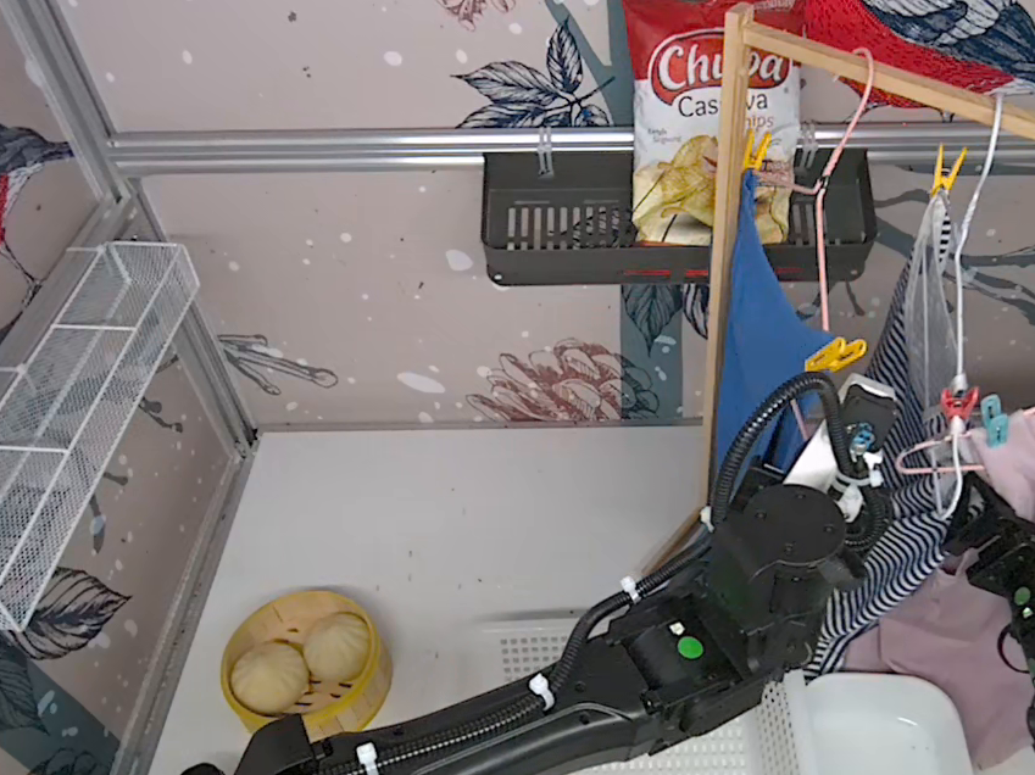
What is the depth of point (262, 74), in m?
0.91
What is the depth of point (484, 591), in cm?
106.5
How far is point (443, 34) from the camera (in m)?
0.89
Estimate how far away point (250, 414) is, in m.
1.26
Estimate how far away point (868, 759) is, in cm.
93.4
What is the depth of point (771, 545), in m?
0.48
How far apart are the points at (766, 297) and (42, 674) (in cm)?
77.8
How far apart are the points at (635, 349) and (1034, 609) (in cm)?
65.6
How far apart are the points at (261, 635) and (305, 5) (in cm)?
65.4
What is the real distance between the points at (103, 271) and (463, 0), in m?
0.46
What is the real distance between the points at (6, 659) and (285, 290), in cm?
53.4
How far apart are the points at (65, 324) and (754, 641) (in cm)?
73.0
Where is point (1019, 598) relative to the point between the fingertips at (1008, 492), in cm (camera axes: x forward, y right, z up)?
-9.0, -3.1, -8.7
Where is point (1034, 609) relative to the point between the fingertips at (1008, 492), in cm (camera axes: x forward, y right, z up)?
-10.3, -2.5, -9.4
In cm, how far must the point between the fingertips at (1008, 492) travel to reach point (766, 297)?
28.8
